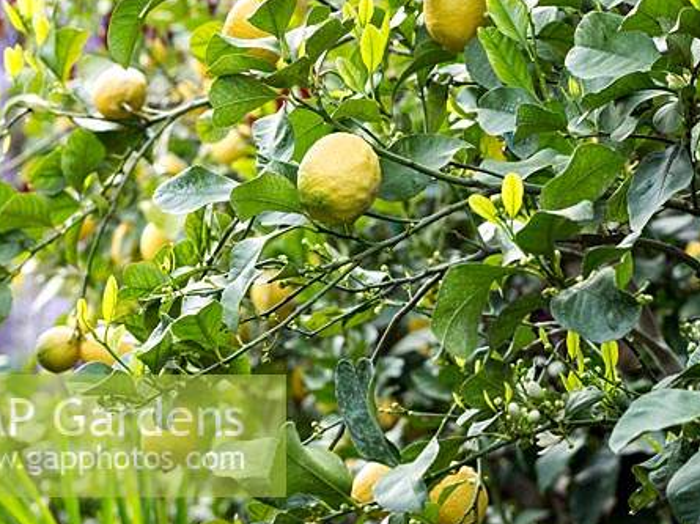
[INFO] the green leaf at [659, 414] to the yellow lemon at [338, 178] straight line: 30 cm
[INFO] the yellow lemon at [338, 178] width estimate: 6 cm
[INFO] the green leaf at [659, 414] observed depth: 162 cm
